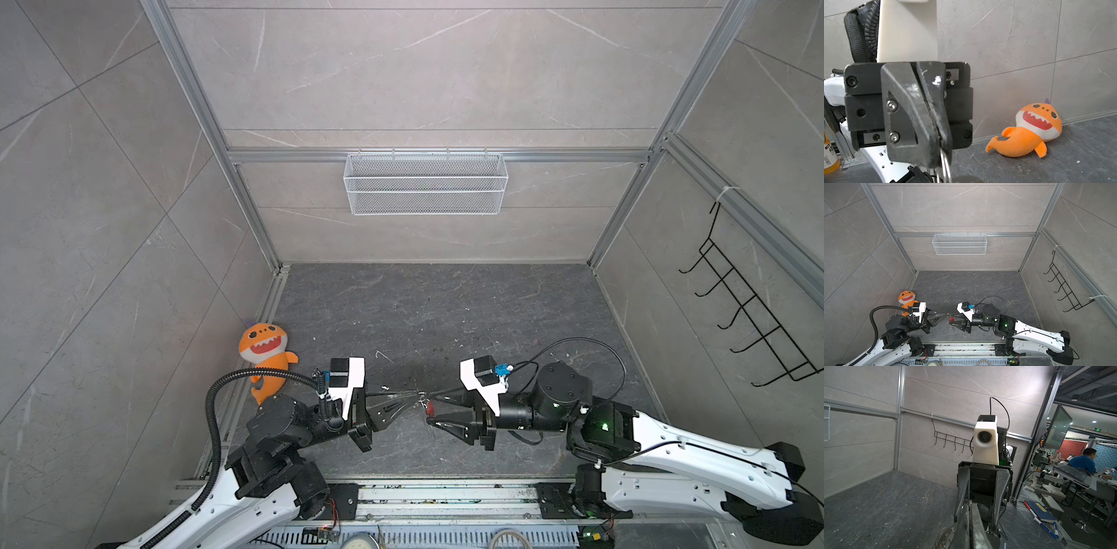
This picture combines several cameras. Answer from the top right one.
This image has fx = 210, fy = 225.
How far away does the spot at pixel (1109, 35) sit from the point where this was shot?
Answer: 761 mm.
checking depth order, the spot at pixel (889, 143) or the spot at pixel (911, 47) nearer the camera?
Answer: The spot at pixel (889, 143).
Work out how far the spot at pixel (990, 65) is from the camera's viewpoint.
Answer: 698 mm.
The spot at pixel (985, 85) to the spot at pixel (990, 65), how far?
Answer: 63 mm.
